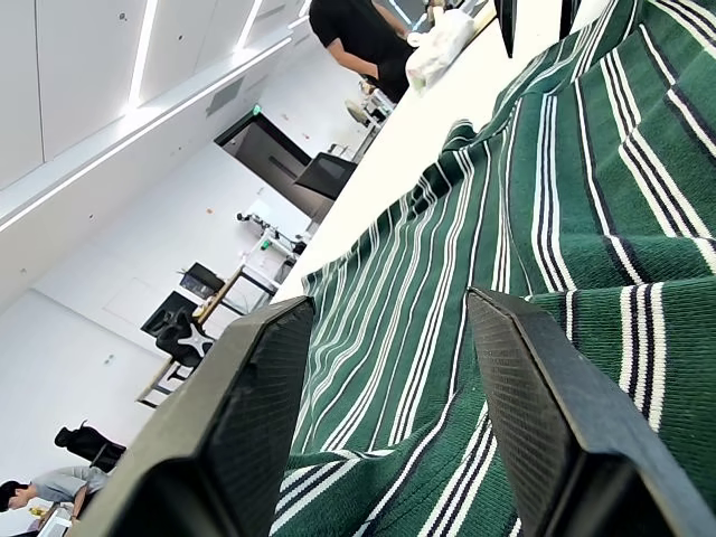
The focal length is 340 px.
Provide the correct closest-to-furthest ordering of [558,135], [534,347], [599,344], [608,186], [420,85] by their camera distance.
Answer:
[534,347]
[599,344]
[608,186]
[558,135]
[420,85]

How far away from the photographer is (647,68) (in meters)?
0.197

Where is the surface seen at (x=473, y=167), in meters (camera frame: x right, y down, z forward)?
(0.096, -0.113, 0.320)

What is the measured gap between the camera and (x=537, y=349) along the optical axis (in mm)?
64

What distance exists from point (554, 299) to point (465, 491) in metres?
0.072

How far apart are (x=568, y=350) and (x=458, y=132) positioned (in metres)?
0.385

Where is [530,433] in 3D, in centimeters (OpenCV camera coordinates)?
(3.0, 2.8, 6.5)

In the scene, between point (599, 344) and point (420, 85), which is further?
point (420, 85)

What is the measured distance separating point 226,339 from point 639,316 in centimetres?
11.0

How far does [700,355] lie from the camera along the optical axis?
83mm

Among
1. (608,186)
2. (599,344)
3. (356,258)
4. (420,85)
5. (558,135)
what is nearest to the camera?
(599,344)

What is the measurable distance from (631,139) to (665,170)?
0.037 meters

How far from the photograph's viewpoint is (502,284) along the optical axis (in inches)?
6.99

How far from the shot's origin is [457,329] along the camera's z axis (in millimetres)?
188

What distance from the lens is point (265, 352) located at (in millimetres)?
69

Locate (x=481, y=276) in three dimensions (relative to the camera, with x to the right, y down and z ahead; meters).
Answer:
(0.065, -0.006, 0.200)

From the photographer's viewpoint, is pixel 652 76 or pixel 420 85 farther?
pixel 420 85

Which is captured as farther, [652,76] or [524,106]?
[524,106]

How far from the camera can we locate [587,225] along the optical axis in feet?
0.508

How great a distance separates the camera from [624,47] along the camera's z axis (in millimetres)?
233

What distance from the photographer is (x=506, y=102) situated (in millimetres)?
344

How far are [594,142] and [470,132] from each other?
0.215 m

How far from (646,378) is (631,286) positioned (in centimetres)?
2.9
